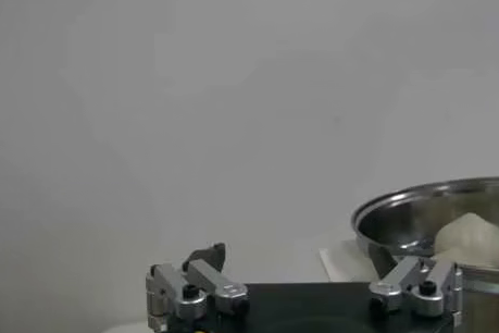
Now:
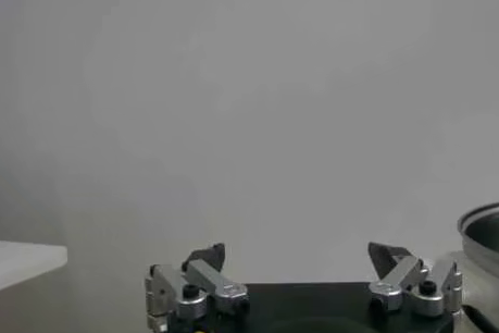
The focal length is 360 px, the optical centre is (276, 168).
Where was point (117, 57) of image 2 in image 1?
[21, 59]
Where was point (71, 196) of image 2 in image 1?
out of view
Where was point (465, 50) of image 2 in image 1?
[368, 52]
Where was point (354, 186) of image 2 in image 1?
[273, 183]
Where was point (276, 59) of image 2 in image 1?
[190, 61]
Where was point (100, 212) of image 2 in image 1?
[11, 224]
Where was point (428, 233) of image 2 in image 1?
[343, 223]
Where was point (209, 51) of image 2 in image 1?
[121, 53]
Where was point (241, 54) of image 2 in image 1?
[155, 57]
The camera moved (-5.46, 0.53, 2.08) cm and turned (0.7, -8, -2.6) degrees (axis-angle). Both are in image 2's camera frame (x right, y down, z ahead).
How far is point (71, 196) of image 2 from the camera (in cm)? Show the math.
In image 1: out of view, so can't triangulate
Depth ≈ 70.4 cm
